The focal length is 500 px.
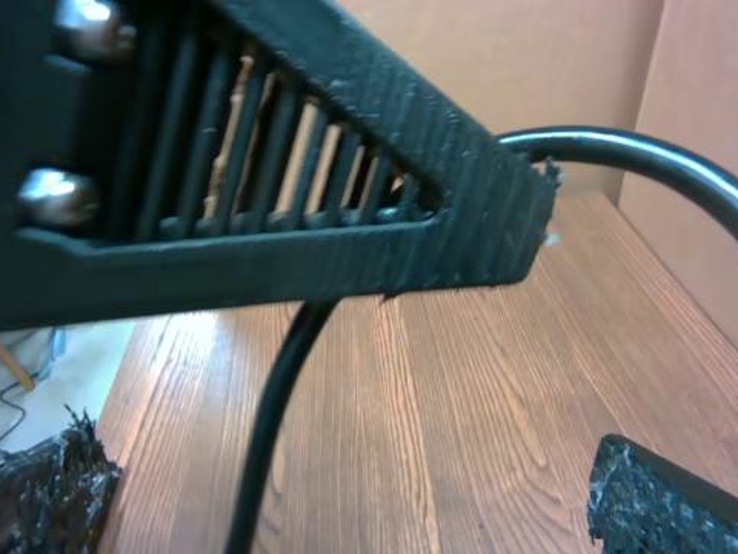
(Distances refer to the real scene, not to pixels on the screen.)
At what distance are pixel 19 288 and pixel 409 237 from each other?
5.0cm

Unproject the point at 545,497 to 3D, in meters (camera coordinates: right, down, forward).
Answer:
(0.173, 0.217, 0.497)

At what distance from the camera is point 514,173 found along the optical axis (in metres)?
0.069

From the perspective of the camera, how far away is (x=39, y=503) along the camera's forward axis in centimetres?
7.3

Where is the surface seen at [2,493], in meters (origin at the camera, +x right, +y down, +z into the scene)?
(-0.050, 0.029, 0.066)

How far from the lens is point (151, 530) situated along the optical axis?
0.529 metres

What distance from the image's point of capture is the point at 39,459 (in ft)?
0.244

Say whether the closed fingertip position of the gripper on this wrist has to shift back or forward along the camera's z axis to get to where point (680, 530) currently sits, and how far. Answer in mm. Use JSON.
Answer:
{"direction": "back", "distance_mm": 22}

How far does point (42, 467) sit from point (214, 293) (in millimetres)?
40

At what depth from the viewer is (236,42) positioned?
6.5 cm

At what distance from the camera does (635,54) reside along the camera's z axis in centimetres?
72.9

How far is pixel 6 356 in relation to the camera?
1.912 m

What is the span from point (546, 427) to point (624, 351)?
0.151 metres

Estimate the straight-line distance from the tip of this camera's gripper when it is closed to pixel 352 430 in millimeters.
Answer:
514

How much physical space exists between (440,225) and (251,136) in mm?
29

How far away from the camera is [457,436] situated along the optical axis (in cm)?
56.3

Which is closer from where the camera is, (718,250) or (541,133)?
(541,133)

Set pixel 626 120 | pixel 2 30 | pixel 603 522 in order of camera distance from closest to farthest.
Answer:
pixel 2 30 → pixel 603 522 → pixel 626 120

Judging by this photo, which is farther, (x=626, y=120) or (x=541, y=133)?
(x=626, y=120)

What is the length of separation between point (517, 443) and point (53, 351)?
6.931ft

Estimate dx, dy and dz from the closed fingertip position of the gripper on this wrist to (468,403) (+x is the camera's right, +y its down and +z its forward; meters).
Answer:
(0.120, 0.115, 0.498)

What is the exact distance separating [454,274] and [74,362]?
7.521 feet

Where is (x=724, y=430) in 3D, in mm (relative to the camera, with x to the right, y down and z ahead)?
(366, 157, 523)

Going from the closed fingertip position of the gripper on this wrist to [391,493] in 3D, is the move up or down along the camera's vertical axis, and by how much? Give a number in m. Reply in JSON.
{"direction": "down", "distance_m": 0.191}

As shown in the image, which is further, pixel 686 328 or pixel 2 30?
pixel 686 328

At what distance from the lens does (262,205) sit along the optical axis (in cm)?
6.7

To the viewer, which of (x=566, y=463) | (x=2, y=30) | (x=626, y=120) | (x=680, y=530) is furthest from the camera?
(x=626, y=120)
